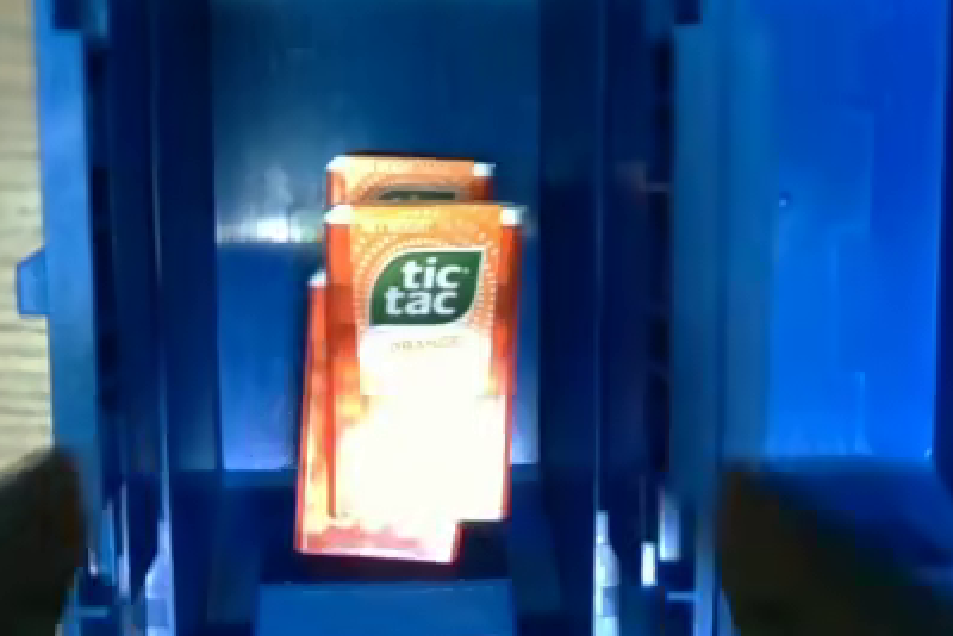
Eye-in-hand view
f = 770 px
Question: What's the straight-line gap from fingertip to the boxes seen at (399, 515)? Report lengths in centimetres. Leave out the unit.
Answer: 6.8

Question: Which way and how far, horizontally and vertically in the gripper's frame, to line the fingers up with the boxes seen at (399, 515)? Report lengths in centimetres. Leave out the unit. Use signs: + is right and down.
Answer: [0.2, 5.1]

